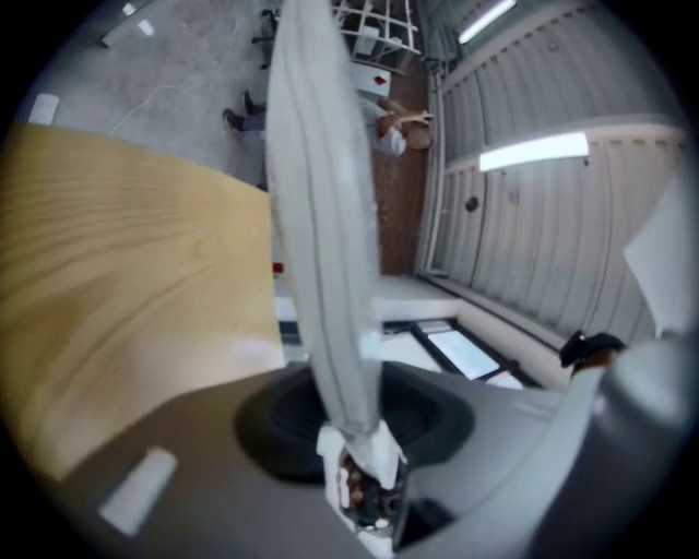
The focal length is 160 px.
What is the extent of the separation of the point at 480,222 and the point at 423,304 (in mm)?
1403

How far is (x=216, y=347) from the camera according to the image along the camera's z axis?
0.163 m

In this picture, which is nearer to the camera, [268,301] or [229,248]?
[229,248]

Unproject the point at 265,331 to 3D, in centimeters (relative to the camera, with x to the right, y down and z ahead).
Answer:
(-21.4, 12.9, 38.0)

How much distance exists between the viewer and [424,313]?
5.818ft

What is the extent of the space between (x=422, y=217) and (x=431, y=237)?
50.4 cm

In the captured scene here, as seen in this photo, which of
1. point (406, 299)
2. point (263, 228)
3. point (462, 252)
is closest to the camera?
point (263, 228)

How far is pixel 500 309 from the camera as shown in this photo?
1377 millimetres

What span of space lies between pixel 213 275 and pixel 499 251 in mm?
2397

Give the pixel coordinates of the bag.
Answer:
(329, 218)

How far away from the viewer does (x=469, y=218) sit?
1991 mm

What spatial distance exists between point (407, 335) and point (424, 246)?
4.936ft

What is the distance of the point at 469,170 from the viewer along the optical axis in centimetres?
185.6

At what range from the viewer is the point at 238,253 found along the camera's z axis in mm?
238

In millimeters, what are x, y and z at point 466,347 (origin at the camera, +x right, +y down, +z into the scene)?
(1282, 744, 1526)

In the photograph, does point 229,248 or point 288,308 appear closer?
point 229,248

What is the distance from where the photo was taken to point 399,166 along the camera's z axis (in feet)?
7.443

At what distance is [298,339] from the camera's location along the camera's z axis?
1502mm
